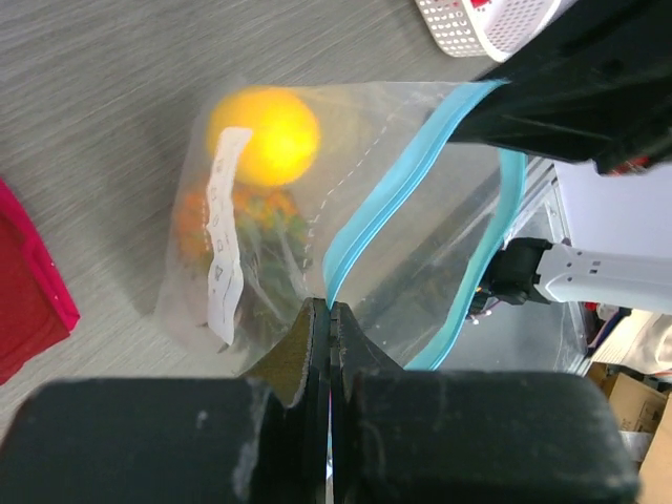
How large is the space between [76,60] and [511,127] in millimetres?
334

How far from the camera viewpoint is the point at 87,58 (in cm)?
33.0

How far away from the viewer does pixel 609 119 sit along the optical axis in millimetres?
172

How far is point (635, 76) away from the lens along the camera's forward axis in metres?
0.14

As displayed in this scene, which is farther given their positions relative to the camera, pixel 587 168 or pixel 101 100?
pixel 587 168

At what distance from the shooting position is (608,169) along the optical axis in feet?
0.61

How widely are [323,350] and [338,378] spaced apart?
19mm

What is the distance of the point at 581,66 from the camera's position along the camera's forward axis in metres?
0.15

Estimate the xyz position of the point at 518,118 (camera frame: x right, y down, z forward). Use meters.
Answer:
(0.081, -0.061, 0.183)

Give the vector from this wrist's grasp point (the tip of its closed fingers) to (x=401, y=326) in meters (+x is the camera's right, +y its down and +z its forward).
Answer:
(0.096, 0.084, 0.441)

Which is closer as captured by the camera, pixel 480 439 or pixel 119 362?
pixel 480 439

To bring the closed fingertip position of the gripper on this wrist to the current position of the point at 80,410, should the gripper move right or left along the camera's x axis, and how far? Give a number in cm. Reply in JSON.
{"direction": "left", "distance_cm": 1.7}

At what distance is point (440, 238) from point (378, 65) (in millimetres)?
260

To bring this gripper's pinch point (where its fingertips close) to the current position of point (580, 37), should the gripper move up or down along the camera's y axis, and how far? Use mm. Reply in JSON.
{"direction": "up", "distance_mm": 99}

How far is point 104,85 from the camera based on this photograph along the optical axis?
340 mm

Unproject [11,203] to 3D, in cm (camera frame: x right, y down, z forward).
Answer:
(-24.0, -3.8, 30.0)

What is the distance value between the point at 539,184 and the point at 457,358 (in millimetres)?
360

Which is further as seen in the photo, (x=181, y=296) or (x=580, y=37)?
(x=181, y=296)

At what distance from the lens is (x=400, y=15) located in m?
0.52

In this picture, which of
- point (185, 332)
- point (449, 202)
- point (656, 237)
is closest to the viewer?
point (185, 332)

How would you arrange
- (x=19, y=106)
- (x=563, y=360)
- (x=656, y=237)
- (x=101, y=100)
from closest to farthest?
(x=19, y=106) < (x=101, y=100) < (x=656, y=237) < (x=563, y=360)

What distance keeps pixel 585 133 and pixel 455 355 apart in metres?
0.55

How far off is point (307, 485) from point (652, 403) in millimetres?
1543

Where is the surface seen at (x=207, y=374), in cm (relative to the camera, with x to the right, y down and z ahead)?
(-13.5, 12.5, 42.8)

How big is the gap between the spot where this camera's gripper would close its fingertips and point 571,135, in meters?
0.14

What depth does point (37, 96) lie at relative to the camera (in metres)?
0.32

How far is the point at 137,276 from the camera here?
1.230 feet
